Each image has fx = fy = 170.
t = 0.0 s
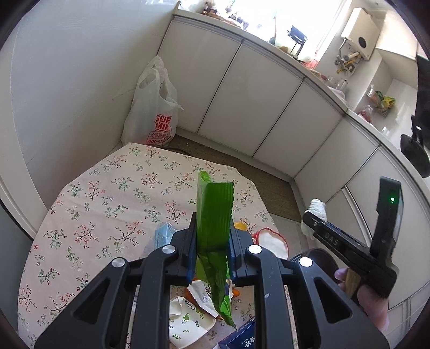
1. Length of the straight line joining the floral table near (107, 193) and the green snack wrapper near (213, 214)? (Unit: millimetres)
342 mm
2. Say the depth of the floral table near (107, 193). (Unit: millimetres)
325 mm
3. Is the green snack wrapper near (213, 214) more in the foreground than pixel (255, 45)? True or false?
True
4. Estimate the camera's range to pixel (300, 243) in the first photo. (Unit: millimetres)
834 mm
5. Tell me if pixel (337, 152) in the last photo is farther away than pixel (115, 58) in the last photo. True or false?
True
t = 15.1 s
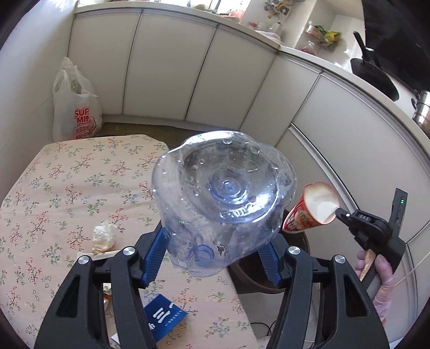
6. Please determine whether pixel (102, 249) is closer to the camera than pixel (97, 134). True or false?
True
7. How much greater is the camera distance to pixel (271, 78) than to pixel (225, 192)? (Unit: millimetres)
740 mm
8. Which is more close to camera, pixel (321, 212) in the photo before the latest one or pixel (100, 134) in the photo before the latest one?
Pixel (321, 212) in the photo before the latest one
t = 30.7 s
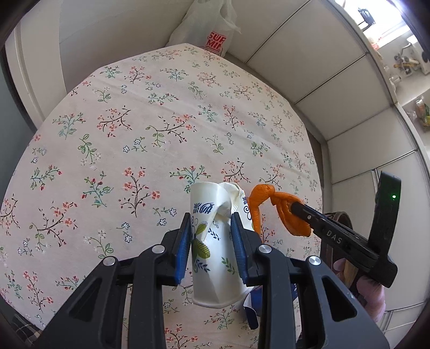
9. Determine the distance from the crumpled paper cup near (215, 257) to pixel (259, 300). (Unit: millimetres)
171 mm
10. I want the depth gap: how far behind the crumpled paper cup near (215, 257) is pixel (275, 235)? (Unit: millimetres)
169 mm
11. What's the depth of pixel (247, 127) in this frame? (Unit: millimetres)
315 mm
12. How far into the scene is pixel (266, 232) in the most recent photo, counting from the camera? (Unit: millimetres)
257 mm
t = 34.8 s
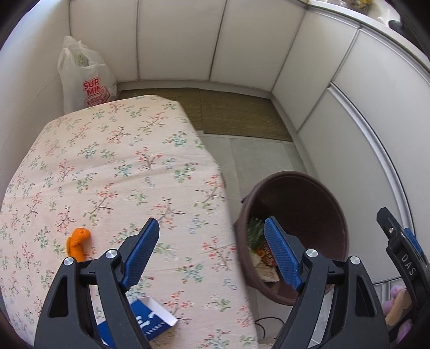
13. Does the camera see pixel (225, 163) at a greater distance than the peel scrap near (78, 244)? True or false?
True
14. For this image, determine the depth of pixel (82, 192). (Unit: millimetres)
239 mm
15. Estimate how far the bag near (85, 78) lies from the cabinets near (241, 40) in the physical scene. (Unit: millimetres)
772 mm
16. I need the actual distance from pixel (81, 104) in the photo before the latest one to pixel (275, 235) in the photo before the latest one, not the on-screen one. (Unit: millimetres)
382 mm
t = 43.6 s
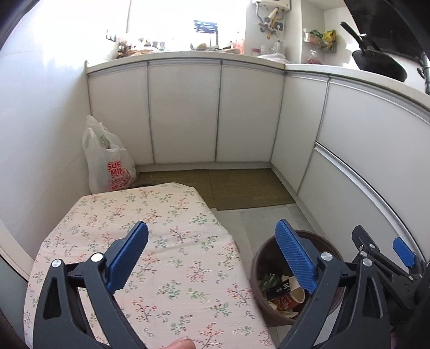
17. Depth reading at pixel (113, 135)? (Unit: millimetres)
810 mm
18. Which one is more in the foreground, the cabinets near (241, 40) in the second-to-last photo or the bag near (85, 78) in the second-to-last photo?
The bag
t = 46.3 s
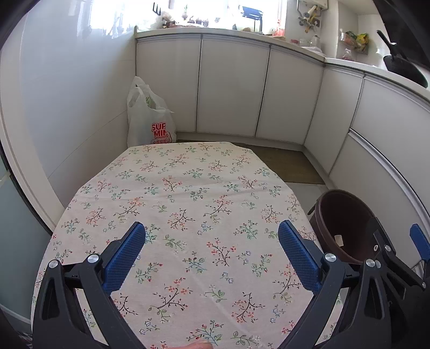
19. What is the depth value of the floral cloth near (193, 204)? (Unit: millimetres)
366 mm
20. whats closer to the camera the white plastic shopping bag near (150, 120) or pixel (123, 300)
Pixel (123, 300)
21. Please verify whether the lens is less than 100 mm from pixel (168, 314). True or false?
False
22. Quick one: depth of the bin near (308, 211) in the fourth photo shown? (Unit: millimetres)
351 mm
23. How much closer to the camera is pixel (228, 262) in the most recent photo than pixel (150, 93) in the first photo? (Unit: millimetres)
388 mm
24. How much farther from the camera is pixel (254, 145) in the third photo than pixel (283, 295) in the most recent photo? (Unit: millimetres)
93 mm
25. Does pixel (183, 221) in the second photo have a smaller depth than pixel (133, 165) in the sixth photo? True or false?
True
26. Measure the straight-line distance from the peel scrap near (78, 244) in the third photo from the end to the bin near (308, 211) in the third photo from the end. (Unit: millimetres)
478 mm
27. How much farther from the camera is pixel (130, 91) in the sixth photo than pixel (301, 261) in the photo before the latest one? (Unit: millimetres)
663 mm
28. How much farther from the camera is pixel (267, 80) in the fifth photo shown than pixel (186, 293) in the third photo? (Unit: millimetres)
654 mm
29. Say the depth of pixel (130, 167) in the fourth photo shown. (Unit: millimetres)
284 mm
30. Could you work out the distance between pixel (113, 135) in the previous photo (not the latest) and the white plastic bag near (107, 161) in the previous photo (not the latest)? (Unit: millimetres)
162 mm
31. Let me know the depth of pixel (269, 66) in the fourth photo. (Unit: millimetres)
753 mm
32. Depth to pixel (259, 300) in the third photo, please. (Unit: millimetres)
185 mm
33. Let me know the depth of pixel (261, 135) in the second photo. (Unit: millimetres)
920 mm
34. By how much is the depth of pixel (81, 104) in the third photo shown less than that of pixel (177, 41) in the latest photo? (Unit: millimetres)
522 mm
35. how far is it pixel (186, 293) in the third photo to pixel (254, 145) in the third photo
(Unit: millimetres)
270 mm
